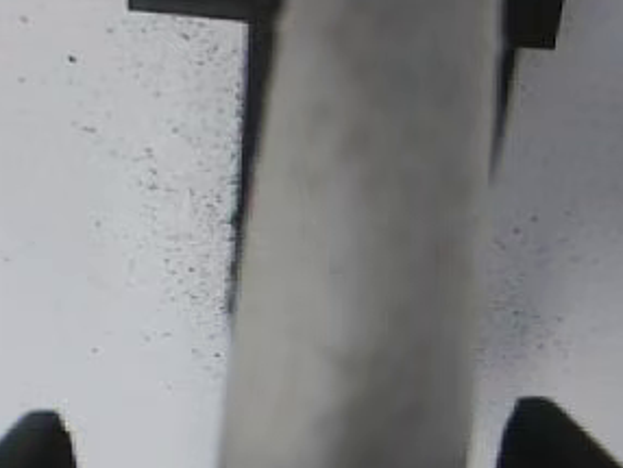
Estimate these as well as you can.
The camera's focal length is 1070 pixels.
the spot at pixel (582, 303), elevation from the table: 0.0 inches
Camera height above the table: 7.8 inches
